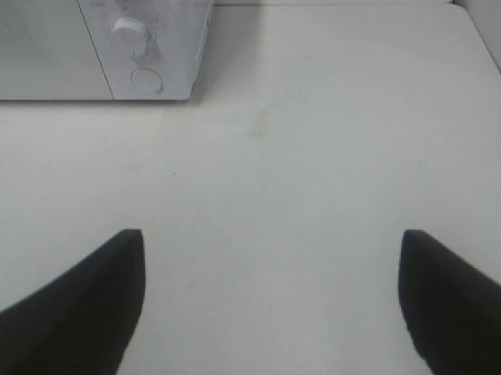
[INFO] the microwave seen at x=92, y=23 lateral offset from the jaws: Left: 18.0 centimetres.
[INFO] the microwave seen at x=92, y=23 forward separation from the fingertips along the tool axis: 38.1 centimetres.
